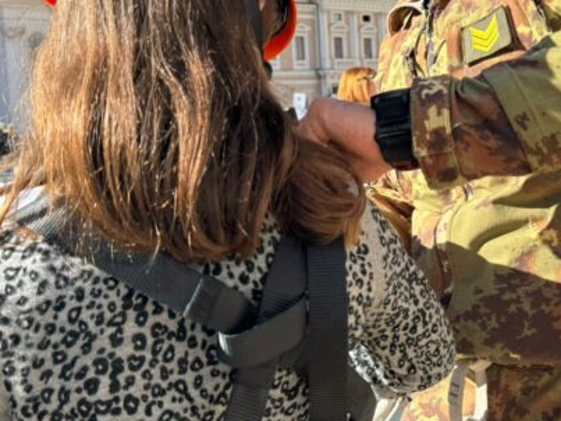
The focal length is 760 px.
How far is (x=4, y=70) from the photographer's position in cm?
3300

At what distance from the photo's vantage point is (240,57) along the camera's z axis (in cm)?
94

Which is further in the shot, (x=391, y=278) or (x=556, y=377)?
(x=556, y=377)

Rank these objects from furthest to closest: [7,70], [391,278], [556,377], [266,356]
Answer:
[7,70] → [556,377] → [391,278] → [266,356]

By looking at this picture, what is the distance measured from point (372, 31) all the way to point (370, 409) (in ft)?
180

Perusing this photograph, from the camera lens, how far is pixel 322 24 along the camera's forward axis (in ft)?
167

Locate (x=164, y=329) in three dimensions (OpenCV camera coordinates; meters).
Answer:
(-0.12, 0.13, 0.87)

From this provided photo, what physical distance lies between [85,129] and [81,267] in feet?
0.51

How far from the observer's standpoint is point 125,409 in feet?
2.87

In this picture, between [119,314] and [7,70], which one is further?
[7,70]

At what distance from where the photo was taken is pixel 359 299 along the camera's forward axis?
958mm

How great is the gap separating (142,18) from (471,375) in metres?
0.93

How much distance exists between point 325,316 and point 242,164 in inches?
7.8

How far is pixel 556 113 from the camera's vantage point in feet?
2.87

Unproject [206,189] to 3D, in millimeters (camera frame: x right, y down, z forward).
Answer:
(-81, -24, 871)

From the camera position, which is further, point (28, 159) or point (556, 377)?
point (556, 377)

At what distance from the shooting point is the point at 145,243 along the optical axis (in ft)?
2.83

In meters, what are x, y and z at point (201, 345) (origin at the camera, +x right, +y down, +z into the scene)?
(-0.09, 0.15, 0.88)

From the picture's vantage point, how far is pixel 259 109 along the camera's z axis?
94cm

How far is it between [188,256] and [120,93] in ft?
0.66

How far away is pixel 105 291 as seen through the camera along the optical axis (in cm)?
86

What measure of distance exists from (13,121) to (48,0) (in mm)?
265

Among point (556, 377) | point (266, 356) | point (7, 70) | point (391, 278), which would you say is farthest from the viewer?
point (7, 70)
